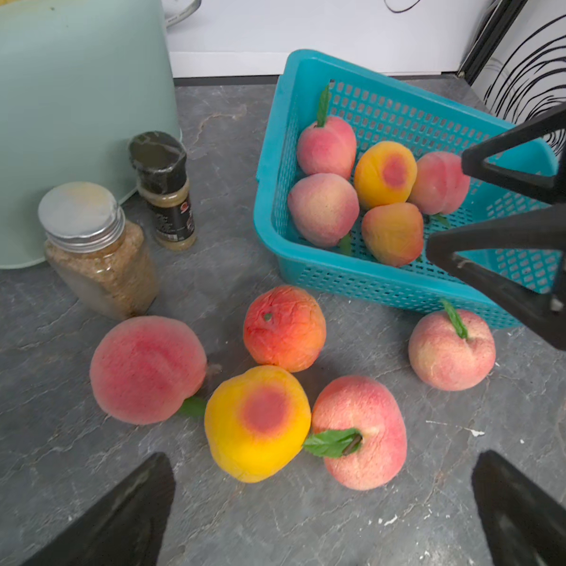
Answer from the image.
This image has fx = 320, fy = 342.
To put the jar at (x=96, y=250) at the image centre by sliding the object itself, should it move left or right? -> right
If the items were listed from top to bottom as they appear in the image, would the pink peach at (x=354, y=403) come before the jar? -> no
If the photo were a map with north at the top, would the jar be south of the pink peach? -> no
Suppose someone exchanges the positions of the jar and the pink peach; where would the pink peach sit relative to the jar in the photo, left or right? -> left
If this photo were rotated a quarter turn clockwise, which part would the teal basket at (x=392, y=111) end up in, bottom or top? -> bottom
